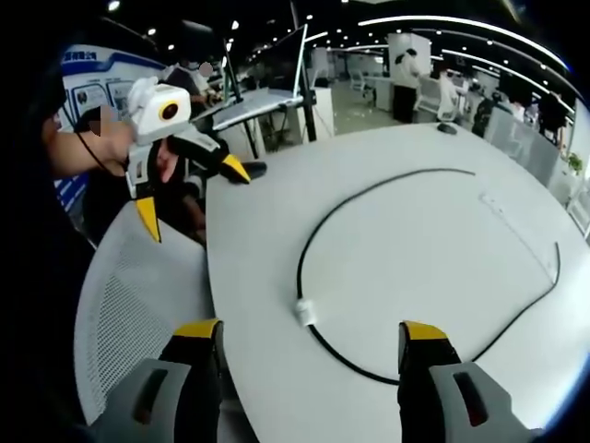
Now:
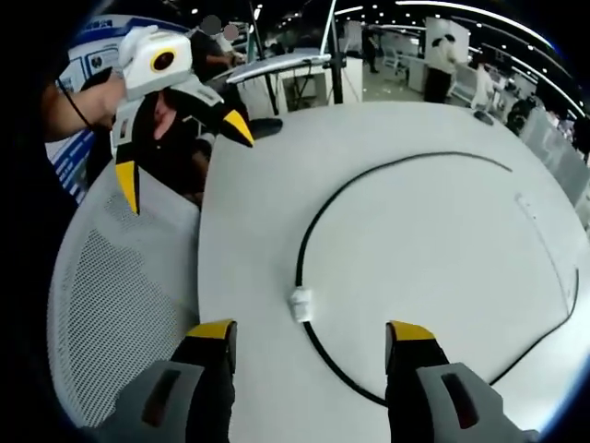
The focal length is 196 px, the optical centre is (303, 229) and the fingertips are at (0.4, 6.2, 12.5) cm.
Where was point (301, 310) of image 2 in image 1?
[305, 316]
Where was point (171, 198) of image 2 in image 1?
[175, 237]
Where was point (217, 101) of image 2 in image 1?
[214, 146]
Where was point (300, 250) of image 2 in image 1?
[297, 269]
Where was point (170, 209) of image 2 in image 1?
[176, 248]
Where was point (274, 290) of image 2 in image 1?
[278, 304]
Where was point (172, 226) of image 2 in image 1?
[181, 264]
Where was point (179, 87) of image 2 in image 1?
[181, 135]
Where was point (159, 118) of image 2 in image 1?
[162, 163]
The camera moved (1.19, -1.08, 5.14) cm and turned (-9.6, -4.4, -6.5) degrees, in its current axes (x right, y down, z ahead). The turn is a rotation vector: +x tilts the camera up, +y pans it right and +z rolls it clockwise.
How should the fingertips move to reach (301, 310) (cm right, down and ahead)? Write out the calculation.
Same point in image 1: (305, 316)
Lens distortion: too large to triangulate
Depth ~ 16.9 cm
Right of the camera ~ -0.2 cm
Down from the camera ~ 7.4 cm
From the fingertips = (right, down, depth) - fingertips = (-0.2, 7.4, 16.9) - (0.4, 6.2, 12.5) = (-0.6, 1.2, 4.4) cm
If I closed now, would that point be between the fingertips? no
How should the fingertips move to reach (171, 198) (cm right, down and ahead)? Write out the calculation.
Same point in image 1: (175, 237)
Lens distortion: too large to triangulate
Depth ~ 24.5 cm
Right of the camera ~ -20.3 cm
Down from the camera ~ -4.7 cm
From the fingertips = (right, down, depth) - fingertips = (-20.3, -4.7, 24.5) - (0.4, 6.2, 12.5) = (-20.7, -10.9, 12.0) cm
If I closed now, would that point be between the fingertips? no
